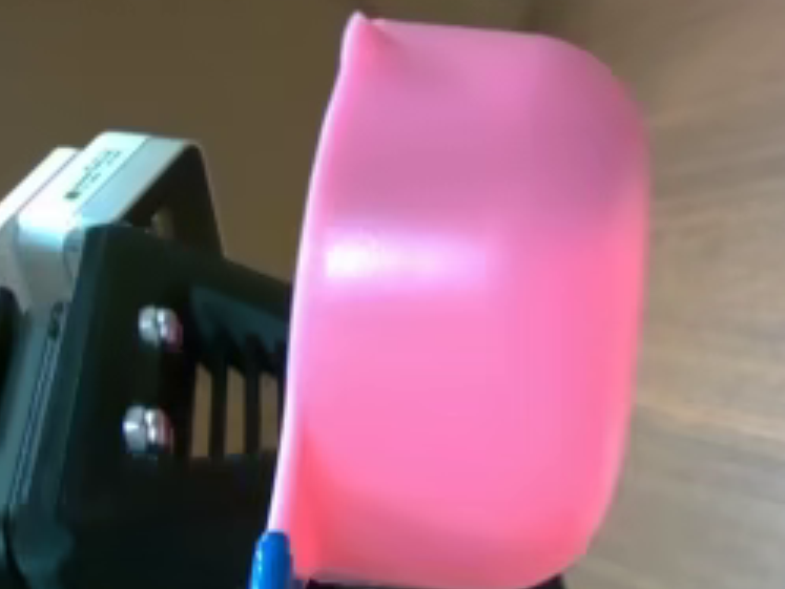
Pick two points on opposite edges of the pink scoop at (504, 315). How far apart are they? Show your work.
Real size ≈ 3.6 cm
Edge pixels: (297, 293), (636, 330)
Apparent size = √((636 − 297)² + (330 − 293)²) = 341 px
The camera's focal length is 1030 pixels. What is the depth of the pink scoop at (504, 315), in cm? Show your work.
Depth = focal length × real size / apparent size = 1030 × 3.6 / 341 = 10.9 cm
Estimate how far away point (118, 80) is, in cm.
85.9
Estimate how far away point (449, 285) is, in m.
0.11
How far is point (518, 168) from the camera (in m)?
0.11
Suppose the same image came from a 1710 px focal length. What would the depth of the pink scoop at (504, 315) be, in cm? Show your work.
Depth = focal length × real size / apparent size = 1710 × 3.6 / 341 = 18.1 cm
